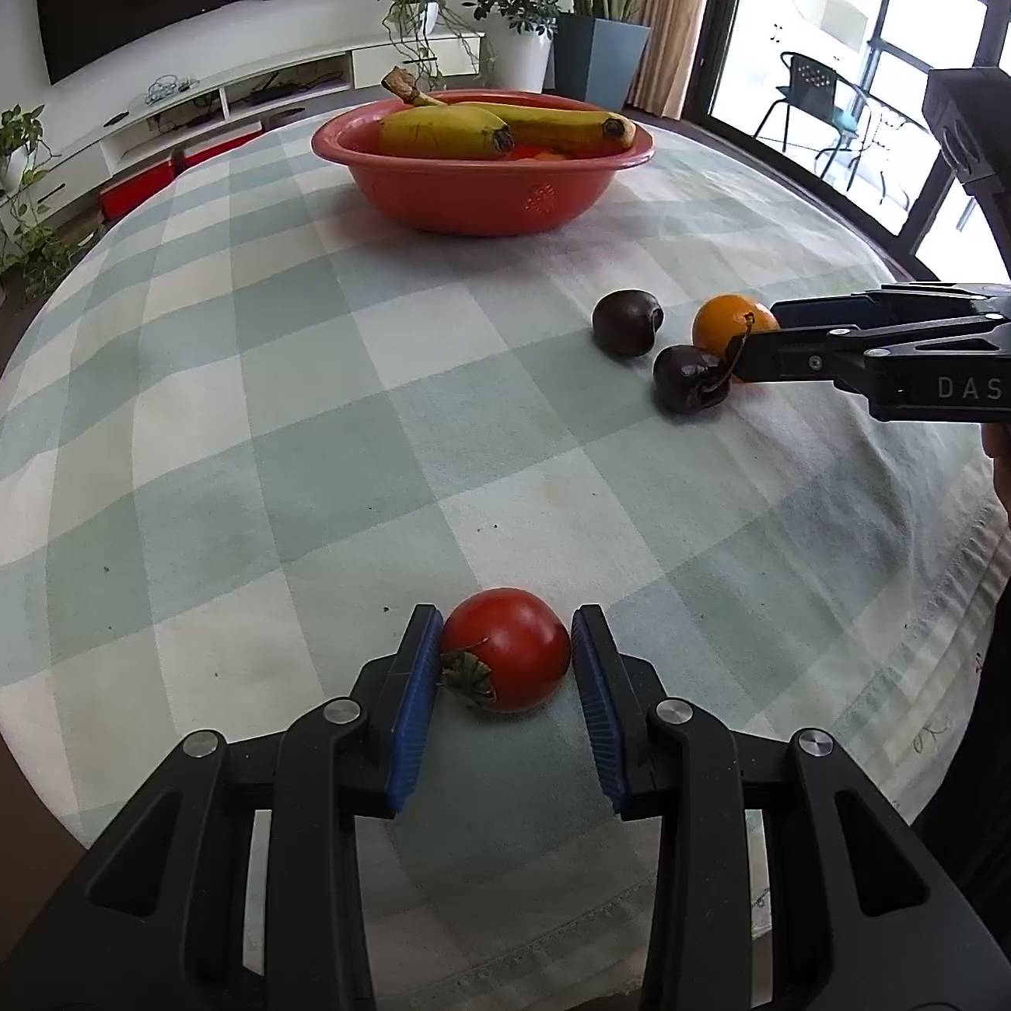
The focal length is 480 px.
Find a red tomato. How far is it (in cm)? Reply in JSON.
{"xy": [510, 658], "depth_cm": 9.9}
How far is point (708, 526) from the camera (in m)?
0.154
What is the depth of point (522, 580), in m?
0.141
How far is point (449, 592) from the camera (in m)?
0.137
